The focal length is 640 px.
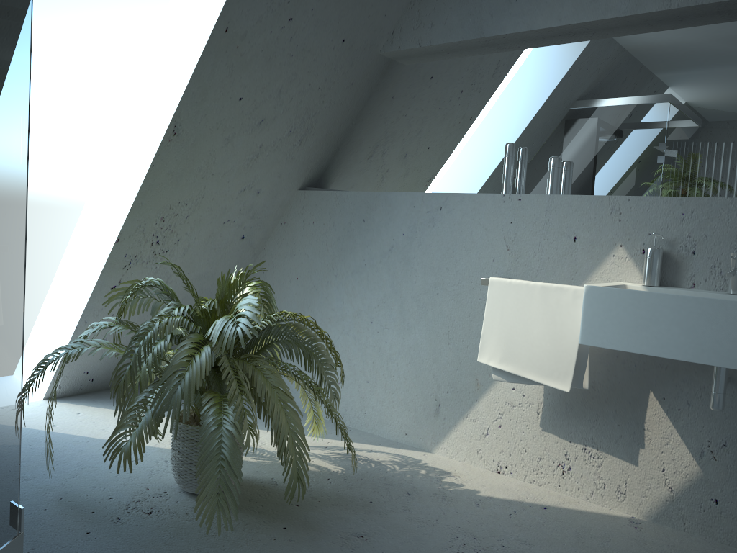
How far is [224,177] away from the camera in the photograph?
313cm

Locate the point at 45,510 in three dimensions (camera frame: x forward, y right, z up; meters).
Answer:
(2.19, -1.11, -0.80)

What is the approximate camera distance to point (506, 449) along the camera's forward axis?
110 inches

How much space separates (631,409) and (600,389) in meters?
0.13

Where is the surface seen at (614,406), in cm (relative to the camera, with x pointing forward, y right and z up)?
(250, 96, -51)

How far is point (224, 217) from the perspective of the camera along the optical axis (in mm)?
3336

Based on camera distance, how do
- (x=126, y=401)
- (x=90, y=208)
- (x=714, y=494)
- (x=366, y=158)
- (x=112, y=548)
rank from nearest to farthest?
(x=112, y=548) < (x=126, y=401) < (x=714, y=494) < (x=90, y=208) < (x=366, y=158)

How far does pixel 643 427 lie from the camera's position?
7.98 feet

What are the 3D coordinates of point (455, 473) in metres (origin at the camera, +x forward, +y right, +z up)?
(2.78, 0.38, -0.86)

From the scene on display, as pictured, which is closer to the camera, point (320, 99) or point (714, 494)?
point (714, 494)

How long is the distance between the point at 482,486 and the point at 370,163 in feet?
5.60

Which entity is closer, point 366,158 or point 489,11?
point 489,11

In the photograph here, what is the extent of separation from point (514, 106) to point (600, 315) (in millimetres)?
1165

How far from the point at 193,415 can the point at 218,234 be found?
118 cm

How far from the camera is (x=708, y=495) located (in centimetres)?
230

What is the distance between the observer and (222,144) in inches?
117

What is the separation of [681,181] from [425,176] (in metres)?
1.17

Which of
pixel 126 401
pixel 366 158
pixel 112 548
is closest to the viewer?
pixel 112 548

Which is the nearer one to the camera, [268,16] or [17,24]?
[17,24]

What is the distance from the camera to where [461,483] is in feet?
8.77

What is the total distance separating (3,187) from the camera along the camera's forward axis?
1.08 meters

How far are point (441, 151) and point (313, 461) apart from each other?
1.57 meters

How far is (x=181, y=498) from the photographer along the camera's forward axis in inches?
92.7
